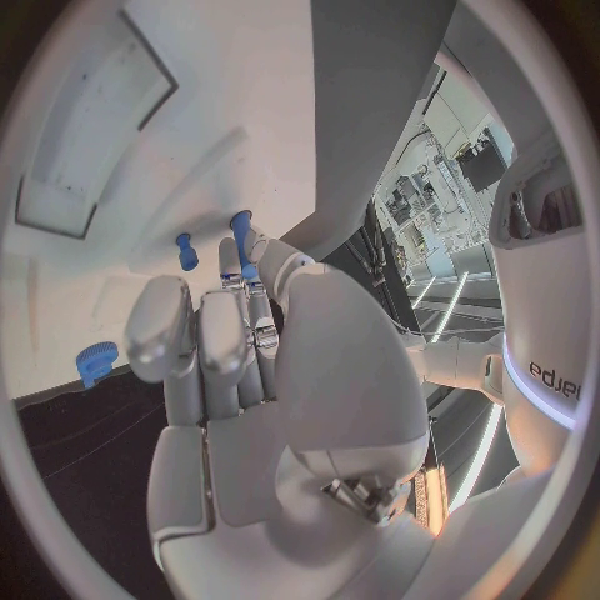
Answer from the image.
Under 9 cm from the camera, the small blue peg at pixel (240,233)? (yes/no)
No.
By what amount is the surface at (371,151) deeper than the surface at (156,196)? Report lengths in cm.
That's about 10.6 cm.
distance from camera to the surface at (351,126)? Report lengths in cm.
The surface at (351,126) sits about 12.1 cm away.
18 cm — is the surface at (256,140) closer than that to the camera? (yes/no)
Yes.
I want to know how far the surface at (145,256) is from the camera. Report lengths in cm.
That's 9.5 cm.
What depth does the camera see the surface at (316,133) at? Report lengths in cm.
That's 10.9 cm.
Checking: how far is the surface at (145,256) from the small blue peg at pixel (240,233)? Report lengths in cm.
It's about 7.6 cm.
